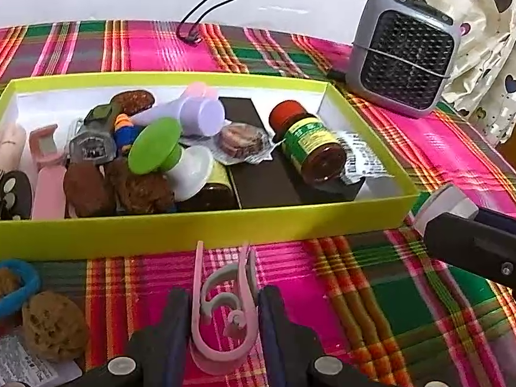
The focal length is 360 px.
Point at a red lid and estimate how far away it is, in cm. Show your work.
Position in the image: (286, 110)
Edges: (269, 125), (300, 103)
Size in pixels = √((300 − 269)² + (125 − 103)²) = 38 px
Actual size ≈ 2.5 cm
Depth = focal length × actual size ÷ size in pixels = 360 × 2.5 ÷ 38 = 23.7 cm
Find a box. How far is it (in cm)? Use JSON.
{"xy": [33, 101], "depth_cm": 25.4}
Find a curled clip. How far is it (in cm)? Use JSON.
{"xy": [243, 312], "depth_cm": 11.5}
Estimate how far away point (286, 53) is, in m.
0.453
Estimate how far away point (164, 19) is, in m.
0.572
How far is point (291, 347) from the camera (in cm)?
8.7
